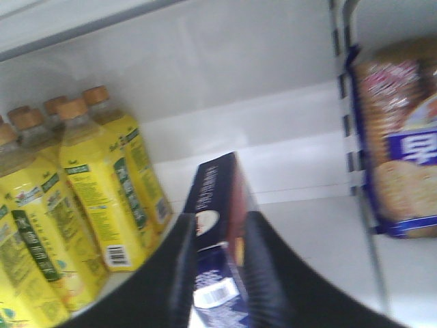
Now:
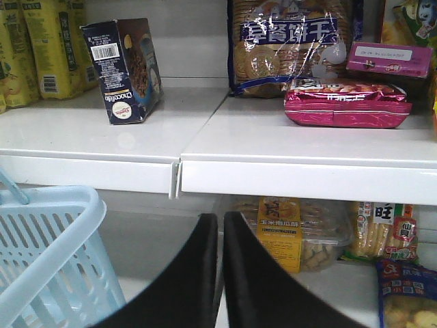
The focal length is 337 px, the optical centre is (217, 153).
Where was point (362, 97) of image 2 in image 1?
out of view
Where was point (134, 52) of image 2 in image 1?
[248, 250]
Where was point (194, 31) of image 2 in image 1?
[290, 132]
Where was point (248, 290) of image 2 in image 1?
on the gripper
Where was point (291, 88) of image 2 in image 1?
out of view
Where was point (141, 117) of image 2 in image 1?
out of view
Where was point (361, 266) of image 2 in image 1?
out of view
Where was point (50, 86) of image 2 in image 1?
[119, 258]
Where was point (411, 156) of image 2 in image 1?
out of view
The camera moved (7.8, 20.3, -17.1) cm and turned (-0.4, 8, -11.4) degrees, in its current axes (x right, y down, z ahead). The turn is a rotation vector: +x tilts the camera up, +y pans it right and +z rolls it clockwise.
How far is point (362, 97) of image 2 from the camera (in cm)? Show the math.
Same point in image 1: out of view, so can't triangulate
Estimated depth: about 34.3 cm
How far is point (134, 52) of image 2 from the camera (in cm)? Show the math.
Same point in image 1: (248, 250)
Lens distortion: small
Without the rotation = (248, 250) rotated by (0.4, -8, 11.4) degrees = (182, 247)
Shift in y = 247 - 52 = 195 px
Pixels from centre = 247 - 153 = 94 px
Depth = (focal length * move down - pixels from centre * move ahead) / shift = (337 * 20.3 - 94 * (-17.1)) / 195 = (6841.1 - (-1607.4)) / 195 = 8448.5 / 195 = 43.3 cm
